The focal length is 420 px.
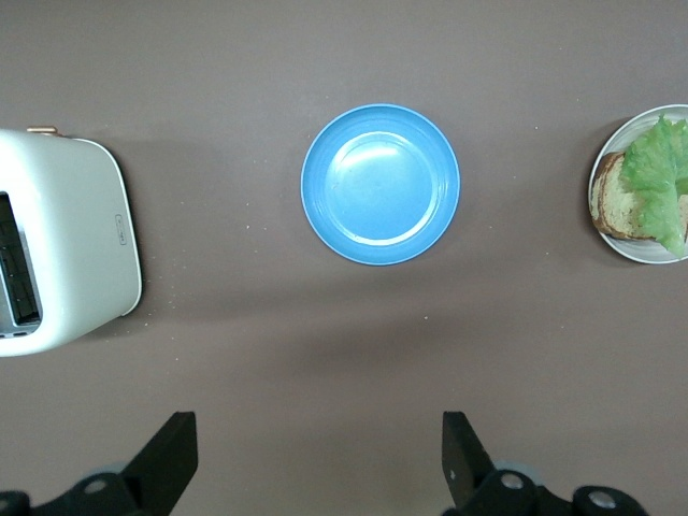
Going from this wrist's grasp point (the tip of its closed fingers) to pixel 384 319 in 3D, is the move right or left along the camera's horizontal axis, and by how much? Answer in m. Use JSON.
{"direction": "right", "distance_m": 0.061}

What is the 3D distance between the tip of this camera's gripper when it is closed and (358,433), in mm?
479

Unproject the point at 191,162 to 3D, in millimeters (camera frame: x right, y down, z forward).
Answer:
(-201, -129, 537)

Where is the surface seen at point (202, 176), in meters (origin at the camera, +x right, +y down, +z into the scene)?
(-0.188, -0.112, 0.540)

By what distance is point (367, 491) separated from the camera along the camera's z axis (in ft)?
2.039

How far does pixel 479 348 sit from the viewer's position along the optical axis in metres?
0.582

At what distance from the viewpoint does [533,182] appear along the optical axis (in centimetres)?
54.2

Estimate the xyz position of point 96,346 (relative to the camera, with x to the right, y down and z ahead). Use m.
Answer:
(-0.353, 0.118, 0.581)

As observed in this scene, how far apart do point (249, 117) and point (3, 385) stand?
517mm

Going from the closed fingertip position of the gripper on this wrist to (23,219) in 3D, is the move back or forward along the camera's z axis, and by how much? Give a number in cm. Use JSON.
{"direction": "forward", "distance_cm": 22.2}

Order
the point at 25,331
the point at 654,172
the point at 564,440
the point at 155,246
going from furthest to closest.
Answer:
1. the point at 564,440
2. the point at 155,246
3. the point at 654,172
4. the point at 25,331

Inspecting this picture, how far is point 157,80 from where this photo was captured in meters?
0.519

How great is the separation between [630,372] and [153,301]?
678 millimetres

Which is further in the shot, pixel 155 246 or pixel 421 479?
pixel 421 479

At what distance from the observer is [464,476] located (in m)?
0.120

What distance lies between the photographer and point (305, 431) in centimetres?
60.4

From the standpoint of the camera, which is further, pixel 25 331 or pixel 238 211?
pixel 238 211

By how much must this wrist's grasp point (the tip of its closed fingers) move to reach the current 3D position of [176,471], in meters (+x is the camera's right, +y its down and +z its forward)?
(-0.045, 0.005, -0.031)

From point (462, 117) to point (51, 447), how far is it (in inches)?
29.34

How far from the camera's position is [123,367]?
0.586 m

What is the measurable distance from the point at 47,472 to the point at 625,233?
871mm

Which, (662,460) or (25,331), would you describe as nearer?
(25,331)

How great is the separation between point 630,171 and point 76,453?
841mm

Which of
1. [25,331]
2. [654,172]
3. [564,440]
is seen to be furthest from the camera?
[564,440]

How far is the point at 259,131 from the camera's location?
1.740 feet

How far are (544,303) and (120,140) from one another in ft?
1.978

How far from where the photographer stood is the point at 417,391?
0.593 meters
